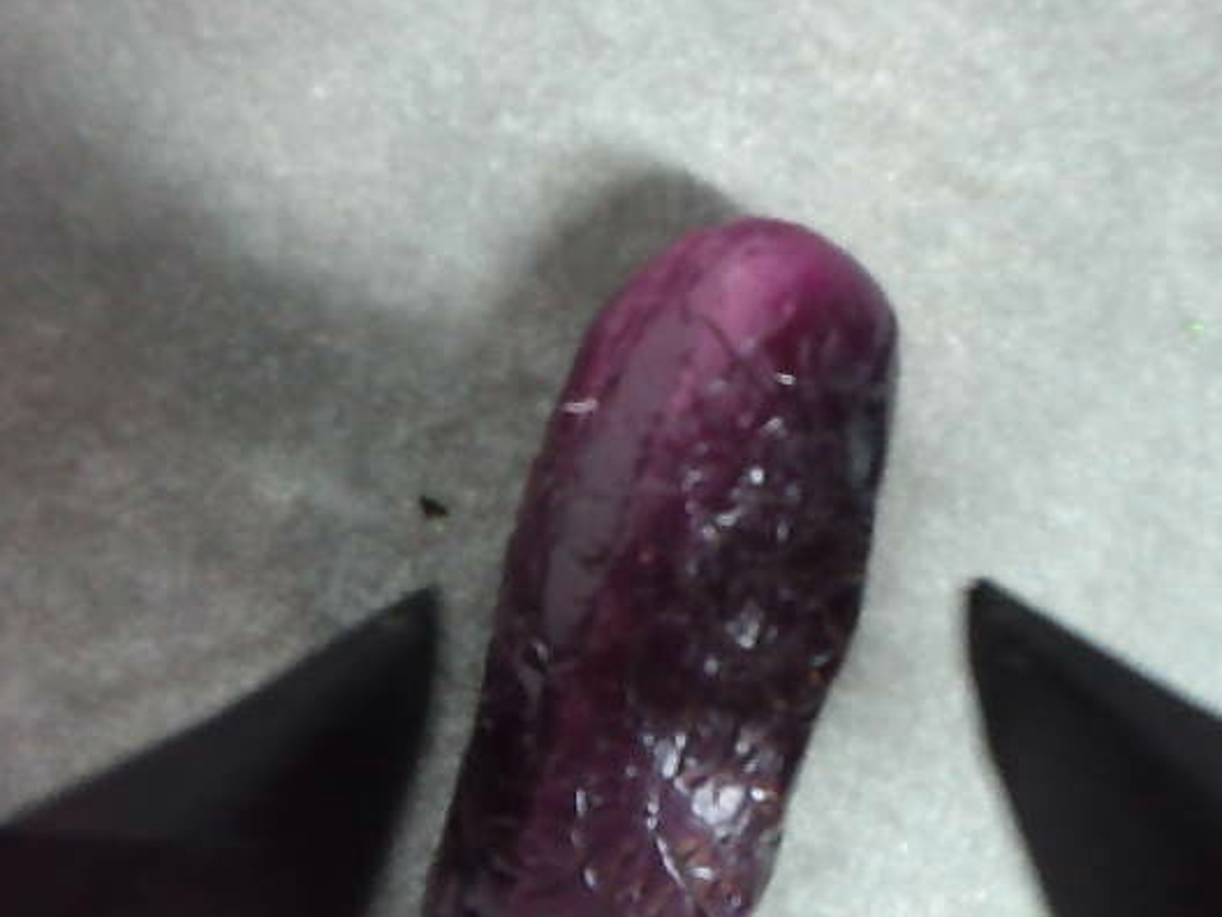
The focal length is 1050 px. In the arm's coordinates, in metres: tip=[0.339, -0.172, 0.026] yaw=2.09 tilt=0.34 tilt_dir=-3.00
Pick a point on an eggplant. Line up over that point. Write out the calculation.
Eggplant: at (686, 587)
Spot straight below the gripper: (702, 617)
Gap right in the image: about -0.004 m
Gap up in the image: about 0.008 m
Image right, in the arm's axes = (cos(yaw), sin(yaw)) = (cos(2.09), sin(2.09)) = (-0.496, 0.868)
Image up, in the arm's axes = (-sin(yaw), cos(yaw)) = (-0.868, -0.496)
Move = gap right * image right + gap up * image up = -0.004 * (-0.496, 0.868) + 0.008 * (-0.868, -0.496) = (-0.005, -0.007) m
New position = tip + move = (0.339, -0.172) + (-0.005, -0.007) = (0.334, -0.179) m
Distance to move = sqrt((-0.005)^2 + (-0.007)^2) = 0.009 m
Already lined up (within 0.02 m)? 0.009 < 0.02, so yes
